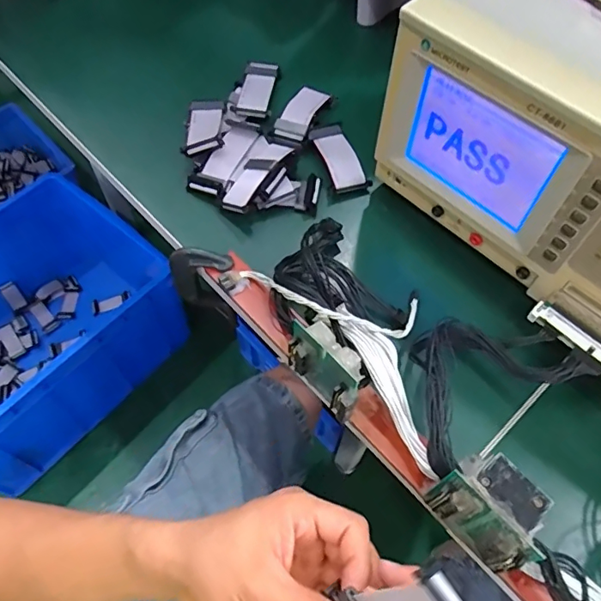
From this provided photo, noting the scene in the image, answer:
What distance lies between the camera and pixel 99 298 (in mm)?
1351

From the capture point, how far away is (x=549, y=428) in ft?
1.291

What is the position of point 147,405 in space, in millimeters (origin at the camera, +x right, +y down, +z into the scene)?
(-353, 242, 1161)

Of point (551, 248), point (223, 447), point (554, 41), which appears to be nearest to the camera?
point (554, 41)

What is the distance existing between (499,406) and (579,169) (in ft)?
0.618

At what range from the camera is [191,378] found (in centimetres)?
119.1

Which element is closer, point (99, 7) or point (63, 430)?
point (99, 7)

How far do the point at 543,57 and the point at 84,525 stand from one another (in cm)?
44.8

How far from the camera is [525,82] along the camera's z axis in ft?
1.044

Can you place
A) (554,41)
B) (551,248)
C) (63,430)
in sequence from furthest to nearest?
(63,430) > (551,248) > (554,41)

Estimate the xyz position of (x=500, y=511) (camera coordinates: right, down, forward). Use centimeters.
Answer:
(11.5, 12.1, 28.9)

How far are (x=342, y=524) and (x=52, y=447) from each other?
93.7 centimetres

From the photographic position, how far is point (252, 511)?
0.314m

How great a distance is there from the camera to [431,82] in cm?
38.4

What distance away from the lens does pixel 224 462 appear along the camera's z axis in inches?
22.40

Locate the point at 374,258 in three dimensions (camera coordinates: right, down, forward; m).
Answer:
(0.069, -0.039, 0.468)

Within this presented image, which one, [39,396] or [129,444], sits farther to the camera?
[129,444]

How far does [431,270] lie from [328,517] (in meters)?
0.249

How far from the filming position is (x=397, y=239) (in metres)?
0.483

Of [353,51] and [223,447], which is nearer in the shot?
[223,447]

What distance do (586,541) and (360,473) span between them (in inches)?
30.00

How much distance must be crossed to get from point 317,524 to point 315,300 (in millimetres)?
159

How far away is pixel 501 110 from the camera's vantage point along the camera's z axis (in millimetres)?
353
